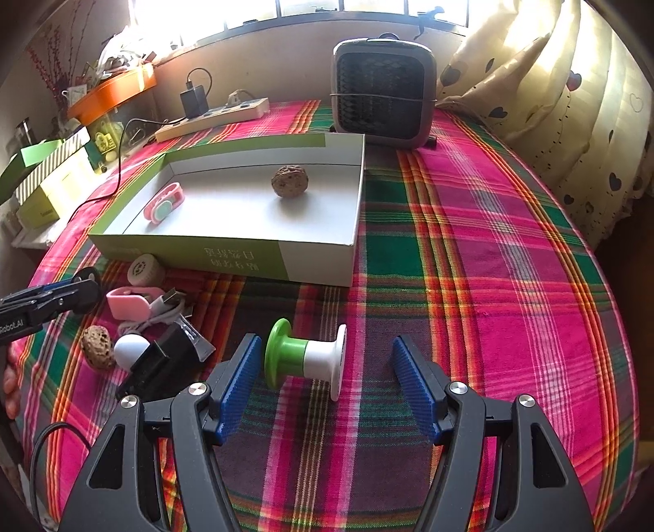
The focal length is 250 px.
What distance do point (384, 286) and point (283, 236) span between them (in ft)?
0.258

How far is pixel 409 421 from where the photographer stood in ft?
0.326

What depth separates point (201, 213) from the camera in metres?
0.204

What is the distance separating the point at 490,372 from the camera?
10.8cm

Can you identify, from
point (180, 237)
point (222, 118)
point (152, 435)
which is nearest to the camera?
point (152, 435)

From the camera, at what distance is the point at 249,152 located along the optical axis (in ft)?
0.765

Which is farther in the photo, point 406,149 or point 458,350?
point 406,149

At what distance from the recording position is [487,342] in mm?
118

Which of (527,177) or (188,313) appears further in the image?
(527,177)

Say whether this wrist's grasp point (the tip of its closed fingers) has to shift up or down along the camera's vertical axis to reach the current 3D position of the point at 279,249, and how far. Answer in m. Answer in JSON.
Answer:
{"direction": "up", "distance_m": 0.050}

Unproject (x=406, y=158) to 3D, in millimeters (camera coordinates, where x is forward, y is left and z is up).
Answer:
(243, -88, 126)

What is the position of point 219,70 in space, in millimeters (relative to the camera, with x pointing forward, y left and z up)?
(424, 259, 500)

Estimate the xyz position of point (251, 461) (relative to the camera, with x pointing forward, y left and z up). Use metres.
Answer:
(0.091, 0.035, -0.087)

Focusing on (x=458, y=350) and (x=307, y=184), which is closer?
(x=458, y=350)

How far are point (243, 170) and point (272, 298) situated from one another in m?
0.167

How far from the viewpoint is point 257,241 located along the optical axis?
12.7 centimetres

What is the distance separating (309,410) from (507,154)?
414mm

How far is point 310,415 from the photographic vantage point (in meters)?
0.105

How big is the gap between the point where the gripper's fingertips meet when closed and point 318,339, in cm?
0.5

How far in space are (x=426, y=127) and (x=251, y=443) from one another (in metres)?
0.308

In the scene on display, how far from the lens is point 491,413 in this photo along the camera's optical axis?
0.202 ft

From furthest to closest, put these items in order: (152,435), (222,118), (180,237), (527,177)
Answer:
(222,118) > (527,177) > (180,237) > (152,435)

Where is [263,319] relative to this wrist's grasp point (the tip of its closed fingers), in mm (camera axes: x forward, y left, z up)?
(9, 36, 11)

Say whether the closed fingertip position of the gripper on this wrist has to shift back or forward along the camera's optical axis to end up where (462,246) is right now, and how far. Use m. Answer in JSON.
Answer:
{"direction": "forward", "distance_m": 0.033}

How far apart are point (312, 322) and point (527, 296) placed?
147 millimetres

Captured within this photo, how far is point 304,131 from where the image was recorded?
1.018ft

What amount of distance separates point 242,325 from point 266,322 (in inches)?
0.56
